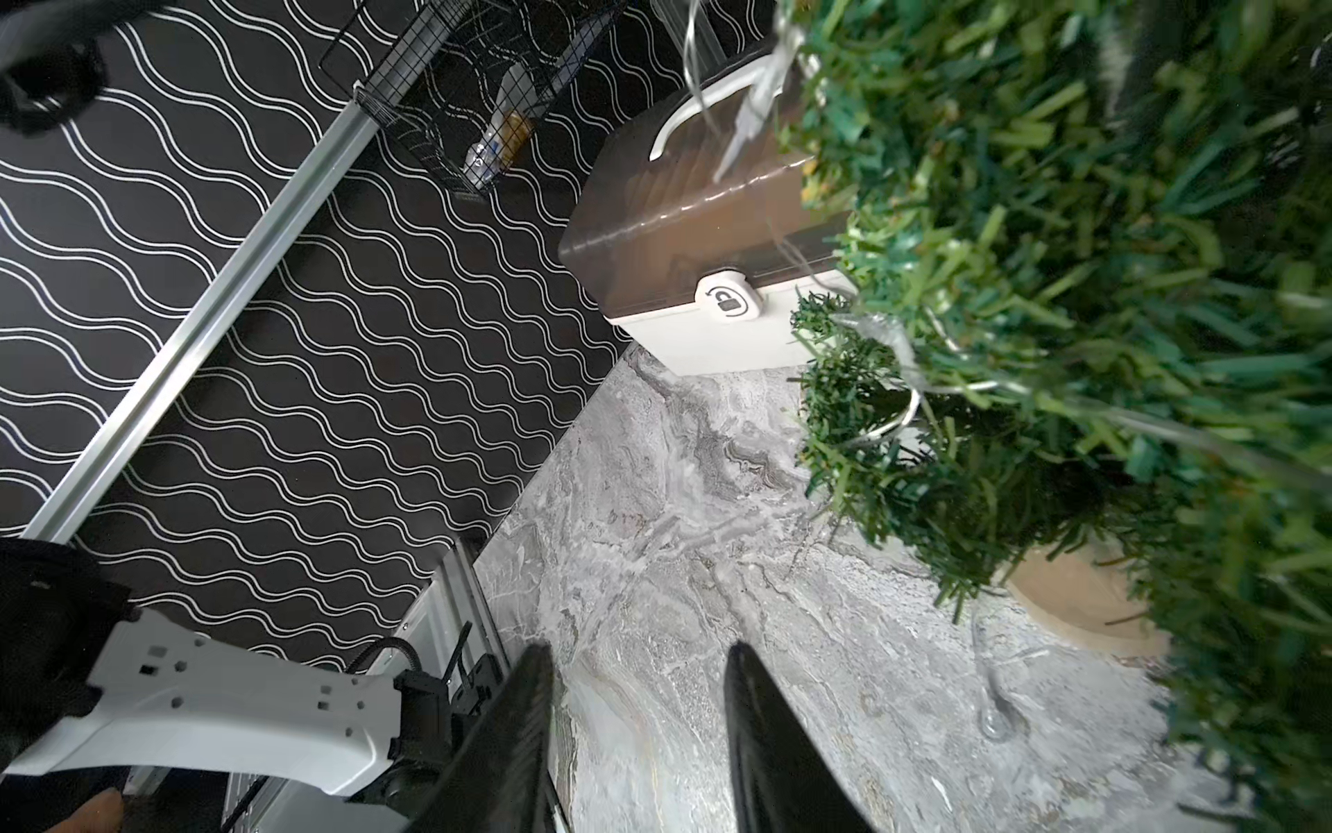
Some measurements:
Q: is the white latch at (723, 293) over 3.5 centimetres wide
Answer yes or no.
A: yes
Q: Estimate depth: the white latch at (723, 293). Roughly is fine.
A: 38 centimetres
